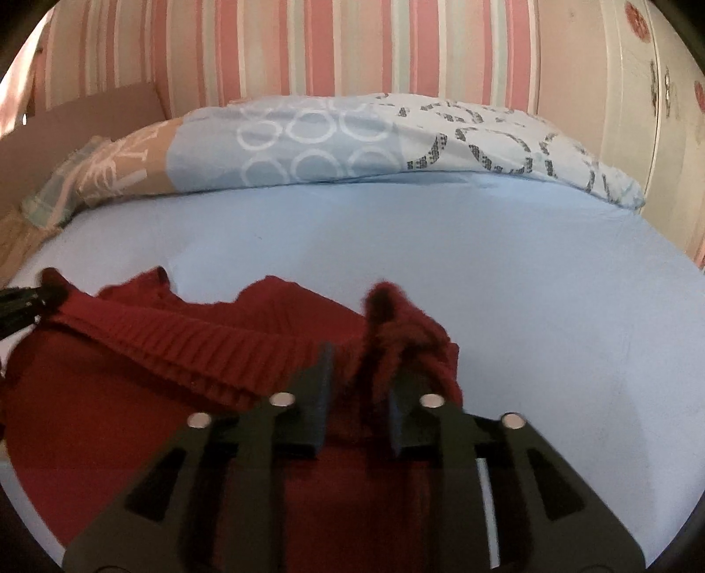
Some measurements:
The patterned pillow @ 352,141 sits 16.8 in from the camera.
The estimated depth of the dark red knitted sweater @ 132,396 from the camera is 5.0 in.
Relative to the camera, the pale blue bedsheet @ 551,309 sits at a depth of 8.0 in.
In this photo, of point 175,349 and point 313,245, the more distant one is point 313,245.
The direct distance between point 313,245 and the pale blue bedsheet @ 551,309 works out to 10.0 in.
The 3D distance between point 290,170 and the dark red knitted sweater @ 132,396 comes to 17.0 in.
